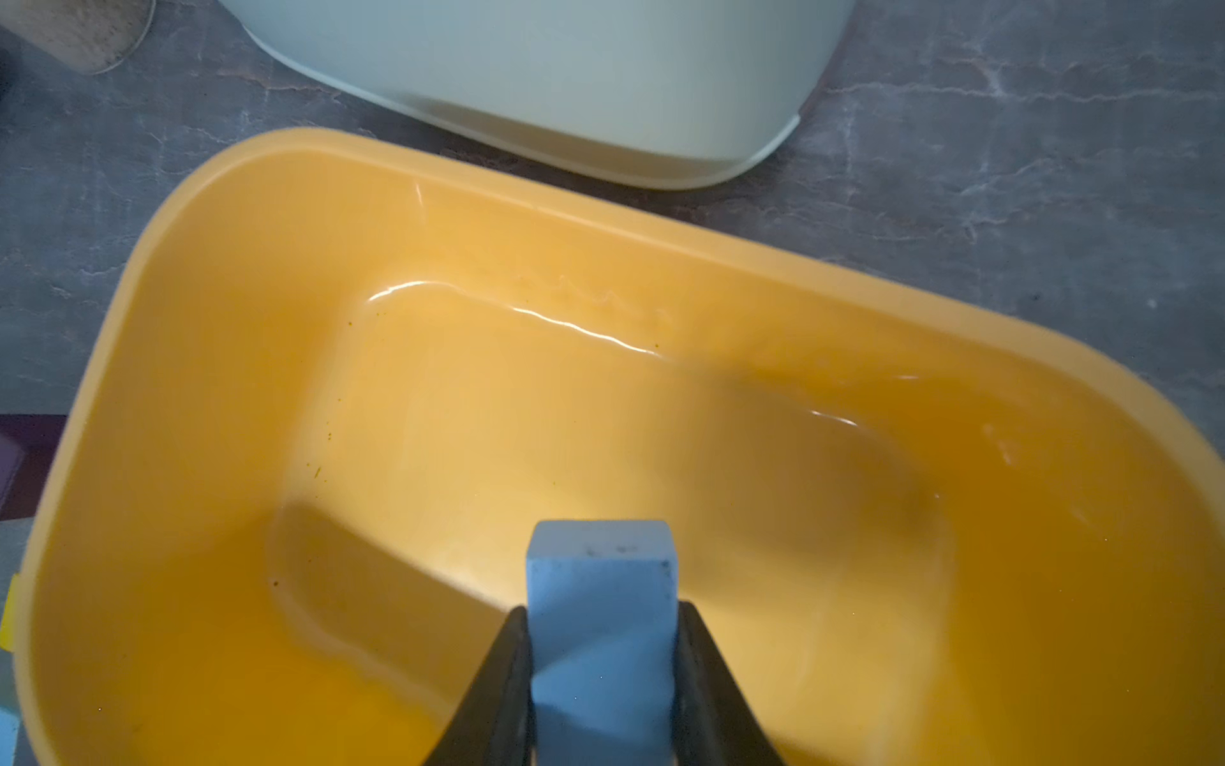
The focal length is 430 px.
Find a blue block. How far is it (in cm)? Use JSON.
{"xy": [601, 567], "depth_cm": 7.9}
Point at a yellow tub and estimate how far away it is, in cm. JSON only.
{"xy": [415, 352], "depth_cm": 16.1}
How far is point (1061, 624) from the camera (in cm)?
9.3
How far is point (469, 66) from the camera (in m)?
0.115
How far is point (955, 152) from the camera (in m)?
0.141
